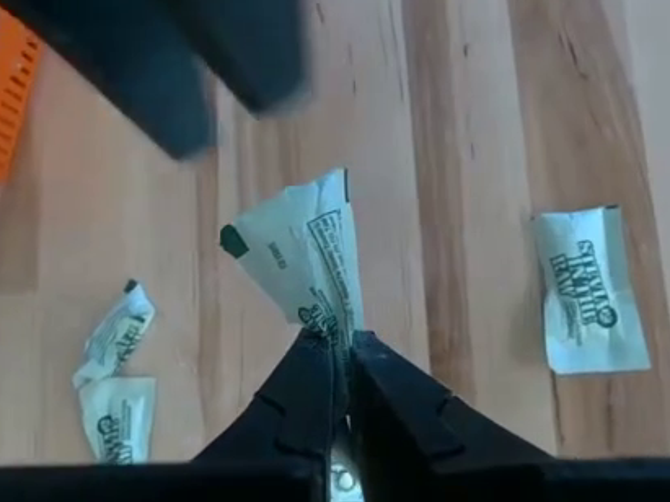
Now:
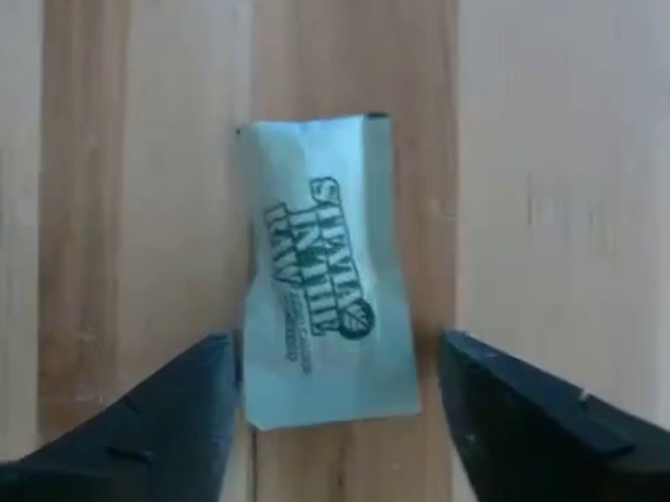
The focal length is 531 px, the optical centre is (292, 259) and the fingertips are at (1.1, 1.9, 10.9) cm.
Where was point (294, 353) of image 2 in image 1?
[572, 334]
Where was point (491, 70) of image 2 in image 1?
out of view
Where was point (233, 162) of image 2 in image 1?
[529, 235]
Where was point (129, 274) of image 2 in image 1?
[474, 299]
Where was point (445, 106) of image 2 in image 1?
[648, 197]
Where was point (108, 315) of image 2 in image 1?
[464, 321]
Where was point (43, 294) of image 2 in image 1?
[428, 310]
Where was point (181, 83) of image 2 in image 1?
[494, 198]
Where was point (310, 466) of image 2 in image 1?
[590, 399]
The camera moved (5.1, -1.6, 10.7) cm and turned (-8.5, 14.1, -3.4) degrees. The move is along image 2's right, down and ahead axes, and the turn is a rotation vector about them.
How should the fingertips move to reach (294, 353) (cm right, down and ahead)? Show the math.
In image 1: (572, 334)
Lens distortion: small
Without the rotation = (572, 334) rotated by (8.5, -14.1, 3.4) degrees = (417, 262)
Parallax in x = 417 - 294 = 123 px
Pixels from centre = 417 - 292 = 125 px
Depth = (focal length × move right - pixels from centre × move ahead) / parallax = (531 × 5.1 - 125 × 10.7) / 123 = (2708.1 - 1337.5) / 123 = 1370.6 / 123 = 11.1 cm
Right of the camera = (x - centre x) × depth / focal length = (294 - 292) × 11.1 / 531 = 0.0 cm
Down from the camera = (y - centre y) × depth / focal length = (353 - 259) × 11.1 / 531 = 2.0 cm
From the fingertips = (right, down, depth) - fingertips = (0.0, 2.0, 11.1) - (1.1, 1.9, 10.9) = (-1.1, 0.1, 0.2) cm
Would the fingertips close on that exact spot? yes
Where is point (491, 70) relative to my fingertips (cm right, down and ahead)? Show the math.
In image 1: out of view, so can't triangulate
Estimated depth ≈ 10.8 cm
Right of the camera = (x - centre x) × depth / focal length = (491 - 292) × 10.8 / 531 = 4.0 cm
Down from the camera = (y - centre y) × depth / focal length = (70 - 259) × 10.8 / 531 = -3.8 cm
From the fingertips = (right, down, depth) - fingertips = (4.0, -3.8, 10.8) - (1.1, 1.9, 10.9) = (2.9, -5.7, -0.1) cm
Would the fingertips close on that exact spot? no
